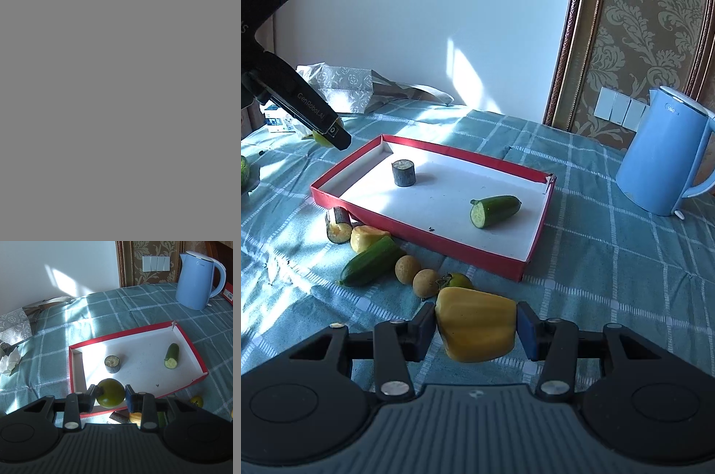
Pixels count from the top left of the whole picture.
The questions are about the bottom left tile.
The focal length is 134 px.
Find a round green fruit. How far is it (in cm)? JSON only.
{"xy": [111, 393], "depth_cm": 13.6}
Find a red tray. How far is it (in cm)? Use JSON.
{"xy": [199, 359], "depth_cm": 28.2}
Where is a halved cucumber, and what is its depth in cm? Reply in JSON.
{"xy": [171, 358], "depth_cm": 28.7}
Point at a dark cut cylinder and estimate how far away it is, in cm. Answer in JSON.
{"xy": [112, 364], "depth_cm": 29.5}
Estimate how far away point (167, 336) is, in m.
0.367
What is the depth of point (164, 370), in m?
0.307
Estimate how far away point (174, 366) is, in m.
0.296
